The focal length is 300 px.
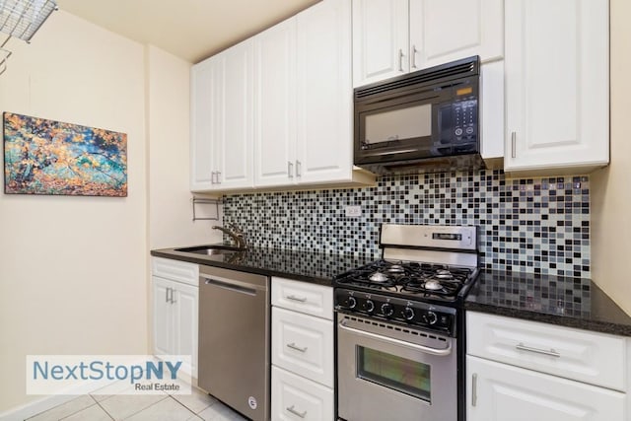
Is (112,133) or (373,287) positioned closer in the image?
(373,287)

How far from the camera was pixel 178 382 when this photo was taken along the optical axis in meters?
2.17

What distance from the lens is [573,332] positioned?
35.9 inches

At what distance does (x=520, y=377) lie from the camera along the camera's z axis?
982mm

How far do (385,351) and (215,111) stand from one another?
211 centimetres

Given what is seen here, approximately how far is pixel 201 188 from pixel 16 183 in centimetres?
110

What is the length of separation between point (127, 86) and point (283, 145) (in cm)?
133

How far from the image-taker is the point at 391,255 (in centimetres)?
188

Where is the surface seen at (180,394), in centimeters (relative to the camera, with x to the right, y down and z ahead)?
(-92, 126, 205)

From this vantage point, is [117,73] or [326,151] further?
[117,73]

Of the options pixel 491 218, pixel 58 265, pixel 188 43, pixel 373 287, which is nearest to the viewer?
pixel 373 287

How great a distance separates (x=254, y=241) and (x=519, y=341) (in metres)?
2.02

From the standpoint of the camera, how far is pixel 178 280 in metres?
2.12

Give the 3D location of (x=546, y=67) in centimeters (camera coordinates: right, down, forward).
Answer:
(92, -57, 120)

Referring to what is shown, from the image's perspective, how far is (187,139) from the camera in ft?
8.54

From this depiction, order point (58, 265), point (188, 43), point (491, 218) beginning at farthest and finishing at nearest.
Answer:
1. point (188, 43)
2. point (58, 265)
3. point (491, 218)

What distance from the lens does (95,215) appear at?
2.09 meters

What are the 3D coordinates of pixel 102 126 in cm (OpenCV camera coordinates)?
(-151, -59, 213)

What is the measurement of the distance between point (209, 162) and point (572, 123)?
7.45 ft

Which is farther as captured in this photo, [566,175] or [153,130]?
[153,130]

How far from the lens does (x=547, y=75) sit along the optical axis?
1195 millimetres

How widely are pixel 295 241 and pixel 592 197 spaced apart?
1.74 meters

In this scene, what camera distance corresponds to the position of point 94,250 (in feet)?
6.86
